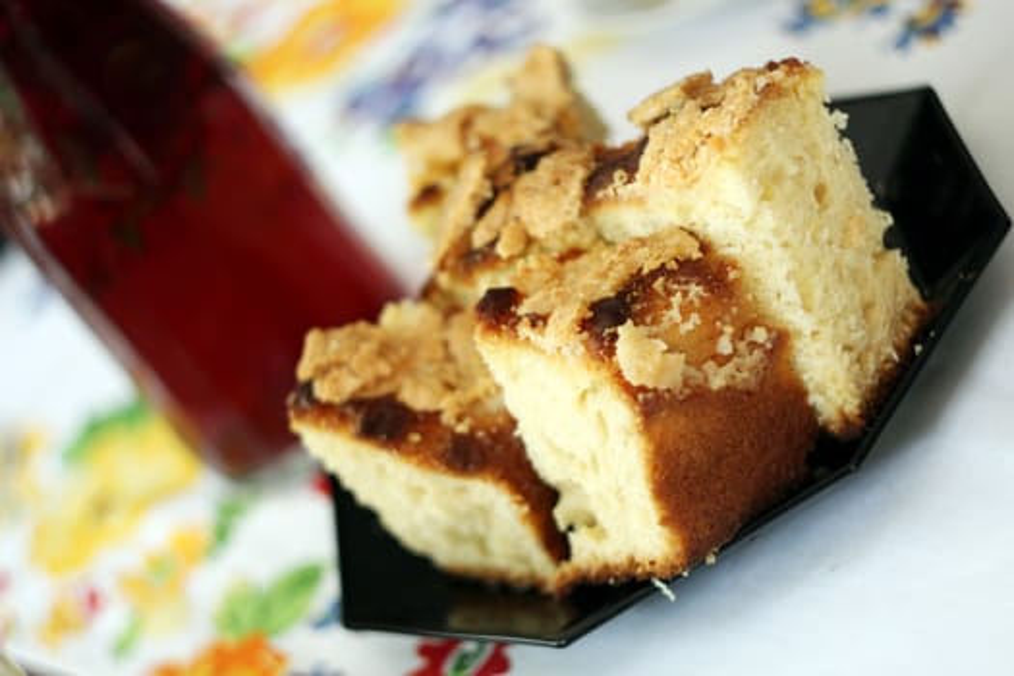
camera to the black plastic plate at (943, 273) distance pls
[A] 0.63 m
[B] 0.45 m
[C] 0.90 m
[B]
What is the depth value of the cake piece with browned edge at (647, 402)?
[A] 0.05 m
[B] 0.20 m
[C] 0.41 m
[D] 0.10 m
[C]
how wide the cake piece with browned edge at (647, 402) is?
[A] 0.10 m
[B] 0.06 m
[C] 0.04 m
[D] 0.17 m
[B]
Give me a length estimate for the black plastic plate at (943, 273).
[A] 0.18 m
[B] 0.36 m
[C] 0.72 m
[A]
